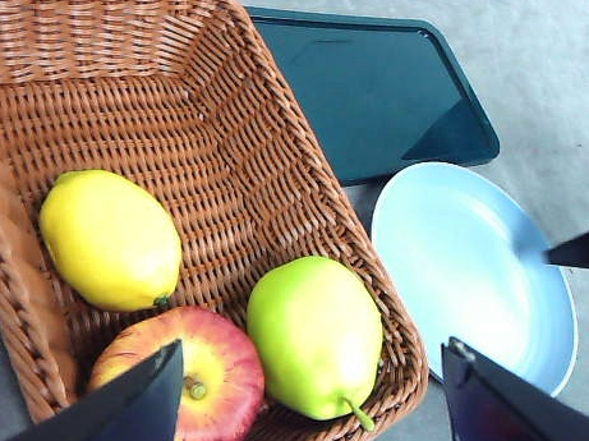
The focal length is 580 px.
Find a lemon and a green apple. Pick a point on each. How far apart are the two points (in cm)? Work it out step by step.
Lemon: at (110, 237), depth ≈ 27.0 cm
Green apple: at (314, 322), depth ≈ 27.7 cm
Offset in the image plane ≈ 10.3 cm
Depth offset = 27.7 - 27.0 = 0.7 cm
Total distance = √(offset in the image plane² + depth offset²) = √(10.3² + 0.7²) = 10.3 cm
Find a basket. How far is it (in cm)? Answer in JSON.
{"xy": [45, 73], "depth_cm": 34.6}
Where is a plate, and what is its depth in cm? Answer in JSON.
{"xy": [460, 249], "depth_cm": 47.3}
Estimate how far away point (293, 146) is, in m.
0.350
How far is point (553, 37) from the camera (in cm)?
73.4
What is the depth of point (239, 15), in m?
0.371
